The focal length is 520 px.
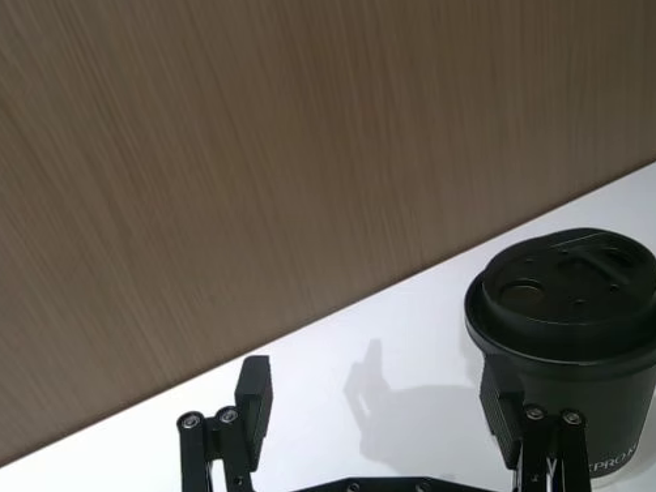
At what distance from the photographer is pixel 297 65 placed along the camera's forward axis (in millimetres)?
348

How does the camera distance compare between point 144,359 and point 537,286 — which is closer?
point 537,286

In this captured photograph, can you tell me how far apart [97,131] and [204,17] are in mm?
93

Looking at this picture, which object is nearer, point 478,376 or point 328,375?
point 478,376

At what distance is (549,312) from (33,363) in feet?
1.06

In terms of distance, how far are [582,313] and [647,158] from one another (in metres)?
0.43

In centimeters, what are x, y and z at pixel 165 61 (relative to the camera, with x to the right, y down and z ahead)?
(-9.6, -10.9, 31.5)

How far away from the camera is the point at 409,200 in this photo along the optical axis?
42.2cm

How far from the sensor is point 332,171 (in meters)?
0.39

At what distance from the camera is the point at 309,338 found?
0.41 m

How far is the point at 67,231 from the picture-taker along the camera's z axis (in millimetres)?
326

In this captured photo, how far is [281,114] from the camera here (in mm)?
355

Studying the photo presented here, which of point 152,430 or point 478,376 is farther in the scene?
point 152,430

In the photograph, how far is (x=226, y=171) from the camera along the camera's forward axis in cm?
35.3

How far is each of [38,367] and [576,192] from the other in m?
0.49

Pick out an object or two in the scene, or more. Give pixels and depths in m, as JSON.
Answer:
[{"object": "cup", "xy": [574, 341], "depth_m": 0.189}]

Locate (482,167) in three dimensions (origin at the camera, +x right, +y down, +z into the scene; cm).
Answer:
(13.5, -6.8, 44.1)

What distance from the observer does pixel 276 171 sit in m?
0.37
